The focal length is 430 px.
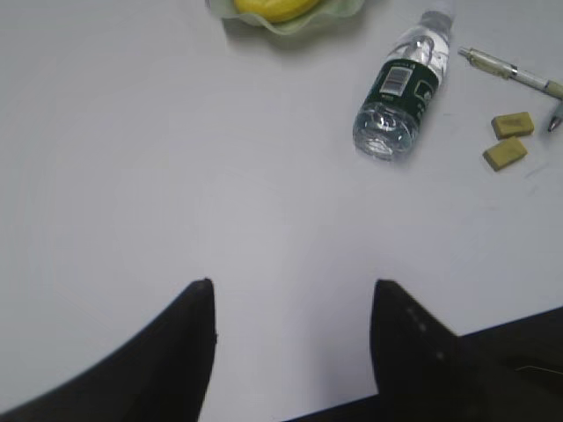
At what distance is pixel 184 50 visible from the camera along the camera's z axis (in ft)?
1.659

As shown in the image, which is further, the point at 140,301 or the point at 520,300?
the point at 140,301

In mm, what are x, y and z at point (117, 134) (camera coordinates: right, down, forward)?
(-178, -66, 471)

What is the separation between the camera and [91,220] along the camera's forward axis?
436mm

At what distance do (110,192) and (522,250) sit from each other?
1.300 feet

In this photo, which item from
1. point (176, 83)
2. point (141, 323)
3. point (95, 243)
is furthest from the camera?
point (176, 83)

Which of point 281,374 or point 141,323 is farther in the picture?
point 141,323

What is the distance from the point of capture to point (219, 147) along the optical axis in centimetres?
45.4

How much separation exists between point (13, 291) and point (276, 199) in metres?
0.266

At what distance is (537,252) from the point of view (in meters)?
0.384

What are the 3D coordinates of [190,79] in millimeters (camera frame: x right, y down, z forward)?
(-103, -131, 490)

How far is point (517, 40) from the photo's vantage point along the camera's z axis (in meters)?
0.466

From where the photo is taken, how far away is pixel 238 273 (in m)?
0.401

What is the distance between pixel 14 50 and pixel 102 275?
1.045ft

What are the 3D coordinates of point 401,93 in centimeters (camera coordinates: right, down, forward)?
(10.8, -9.2, 39.0)

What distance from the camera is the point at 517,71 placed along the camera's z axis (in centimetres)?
44.2

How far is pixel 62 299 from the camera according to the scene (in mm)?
408

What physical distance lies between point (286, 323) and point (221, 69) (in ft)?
0.940

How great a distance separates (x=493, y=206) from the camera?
1.322 ft

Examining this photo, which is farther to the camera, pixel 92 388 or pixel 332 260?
pixel 332 260

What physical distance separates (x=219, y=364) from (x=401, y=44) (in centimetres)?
34.0

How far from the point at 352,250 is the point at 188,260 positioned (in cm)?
15.4

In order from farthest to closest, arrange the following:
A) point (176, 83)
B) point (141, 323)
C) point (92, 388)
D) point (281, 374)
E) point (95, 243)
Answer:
point (176, 83) → point (95, 243) → point (141, 323) → point (281, 374) → point (92, 388)
